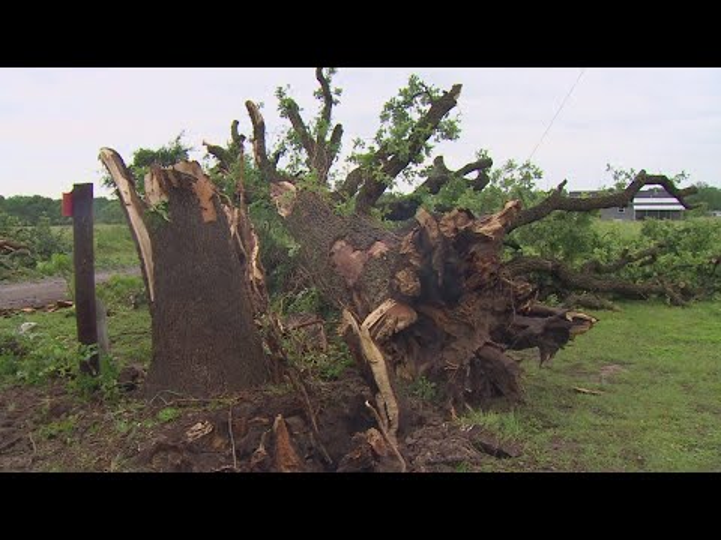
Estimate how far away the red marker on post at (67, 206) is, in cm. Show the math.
Edges: (67, 192), (67, 217)
Physical span ≈ 19.9 cm
Span in pixels = 217 - 192 = 25 px
Focal length ≈ 690 px
Depth = focal length * physical span / span in pixels = 690 * 19.9 / 25 = 549.2 cm
